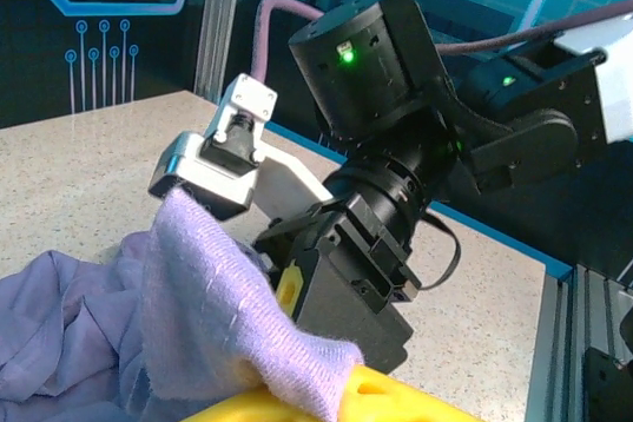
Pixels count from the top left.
To reach the cloth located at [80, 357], the hand has to go left.
To be level with the cloth, the gripper must still advance 17.1 centimetres.
